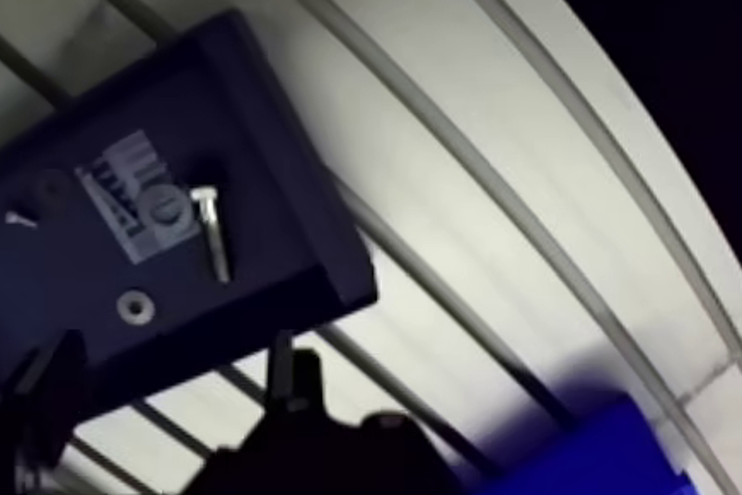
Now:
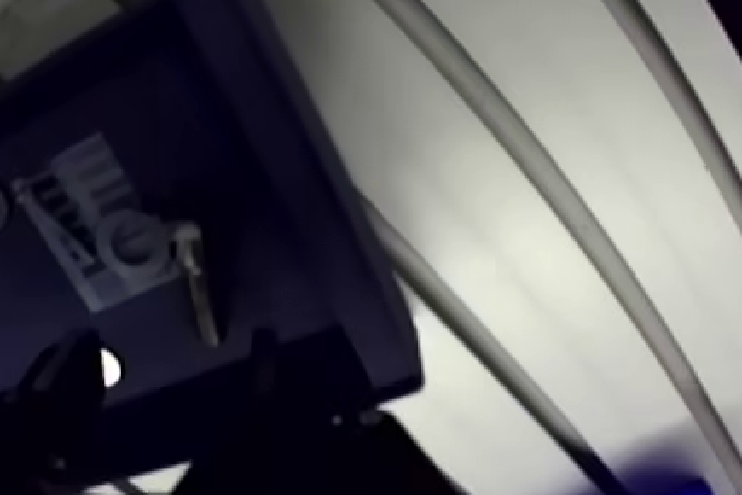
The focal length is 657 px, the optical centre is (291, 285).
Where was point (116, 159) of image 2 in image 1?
[154, 148]
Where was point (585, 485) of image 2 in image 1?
[527, 400]
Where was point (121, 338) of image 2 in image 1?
[154, 284]
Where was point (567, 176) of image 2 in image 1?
[476, 147]
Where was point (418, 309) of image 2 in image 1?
[374, 251]
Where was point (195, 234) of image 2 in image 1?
[213, 193]
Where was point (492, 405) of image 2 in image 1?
[439, 327]
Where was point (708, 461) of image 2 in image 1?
[630, 378]
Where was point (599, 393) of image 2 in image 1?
[524, 316]
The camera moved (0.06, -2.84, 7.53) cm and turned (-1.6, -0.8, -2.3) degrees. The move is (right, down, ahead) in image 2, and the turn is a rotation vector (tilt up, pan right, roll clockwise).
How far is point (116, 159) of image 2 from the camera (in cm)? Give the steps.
Match in image 1: (154, 148)
Lens distortion: small
Corrected for the turn = (154, 148) rotated by (1.6, 0.8, 2.3) degrees = (169, 124)
Disparity in x = 169 − 116 = 53 px
Pixels from centre = 169 − 291 = -122 px
Depth = (focal length × move right − pixels from centre × move ahead) / disparity = (657 × 0.06 − (-122) × 7.53) / 53 = (39.42 − (-918.66)) / 53 = 958.08 / 53 = 18.1 cm
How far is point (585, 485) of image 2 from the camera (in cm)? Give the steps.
Match in image 1: (527, 400)
Lens distortion: too large to triangulate
Depth ≈ 24.2 cm
